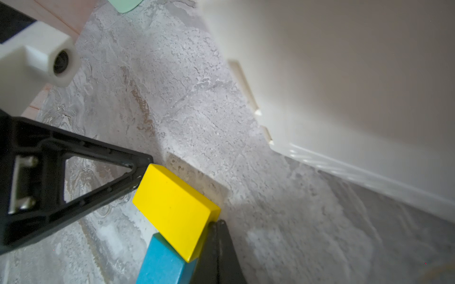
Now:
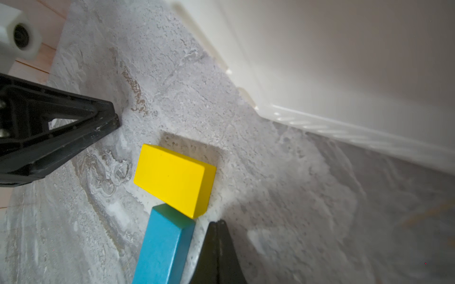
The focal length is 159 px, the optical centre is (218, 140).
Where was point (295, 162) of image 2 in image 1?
[308, 200]
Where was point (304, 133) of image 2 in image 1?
[316, 171]
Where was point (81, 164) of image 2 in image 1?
[75, 179]
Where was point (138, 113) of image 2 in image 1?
[145, 132]
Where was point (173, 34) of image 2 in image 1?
[187, 62]
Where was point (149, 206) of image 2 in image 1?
[147, 233]
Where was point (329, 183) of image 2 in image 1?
[343, 225]
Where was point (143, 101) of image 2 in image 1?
[150, 121]
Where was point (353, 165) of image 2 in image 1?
[367, 208]
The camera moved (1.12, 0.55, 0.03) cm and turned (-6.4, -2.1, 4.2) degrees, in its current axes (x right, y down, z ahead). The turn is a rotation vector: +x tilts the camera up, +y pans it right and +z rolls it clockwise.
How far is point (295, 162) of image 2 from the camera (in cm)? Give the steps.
Same point in image 1: (308, 200)
Lens distortion: small
Corrected for the turn = (308, 200) rotated by (6.4, 2.1, -4.2) degrees = (316, 175)
Shift in x = 316 - 295 = 21 px
Pixels from centre = 316 - 218 = 98 px
Depth = (focal length * move right - pixels from centre * move ahead) / shift = (159 * 1.12 - 98 * 0.03) / 21 = (178.08 - 2.94) / 21 = 175.14 / 21 = 8.3 cm
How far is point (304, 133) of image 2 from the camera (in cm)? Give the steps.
Same point in image 1: (316, 171)
Lens distortion: small
Corrected for the turn = (316, 171) rotated by (6.4, 2.1, -4.2) degrees = (324, 146)
Shift in x = 324 - 304 = 20 px
Pixels from centre = 324 - 218 = 106 px
Depth = (focal length * move right - pixels from centre * move ahead) / shift = (159 * 1.12 - 106 * 0.03) / 20 = (178.08 - 3.18) / 20 = 174.9 / 20 = 8.7 cm
